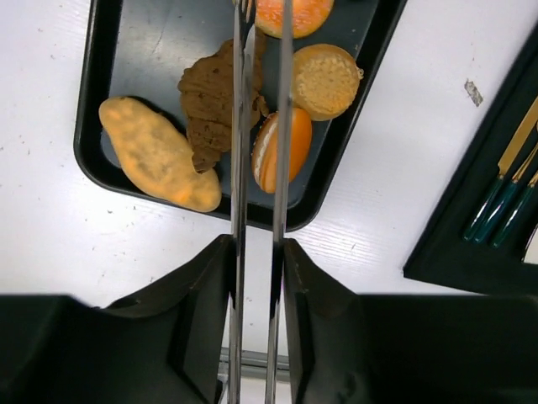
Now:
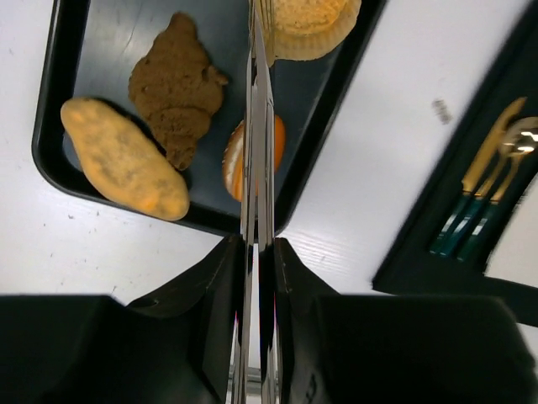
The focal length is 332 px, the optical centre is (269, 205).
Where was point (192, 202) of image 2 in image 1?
[223, 193]
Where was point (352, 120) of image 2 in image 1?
[380, 107]
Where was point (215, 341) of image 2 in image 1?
on the gripper
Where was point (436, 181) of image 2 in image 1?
[468, 165]
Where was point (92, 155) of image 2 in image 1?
[129, 151]
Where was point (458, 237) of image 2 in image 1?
[493, 223]
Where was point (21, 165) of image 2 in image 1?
[64, 163]
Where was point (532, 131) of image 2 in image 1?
out of view
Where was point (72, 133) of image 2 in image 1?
[110, 130]
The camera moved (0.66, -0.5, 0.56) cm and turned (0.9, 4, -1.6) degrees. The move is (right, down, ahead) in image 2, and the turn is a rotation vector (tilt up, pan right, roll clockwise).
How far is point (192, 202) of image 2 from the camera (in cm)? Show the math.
Match in image 1: (223, 193)
Lens distortion: small
Without the rotation = (223, 193) rotated by (-0.9, -4, 1.6) degrees = (199, 196)
Parallax in x = 199 - 192 = 7 px, too small to triangulate
Estimated depth ≈ 33.7 cm
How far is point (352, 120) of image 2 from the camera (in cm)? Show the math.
Match in image 1: (380, 107)
Lens distortion: small
Without the rotation = (380, 107) rotated by (-0.9, -4, 1.6) degrees = (357, 117)
Parallax in x = 357 - 352 = 5 px, too small to triangulate
Estimated depth ≈ 33.3 cm
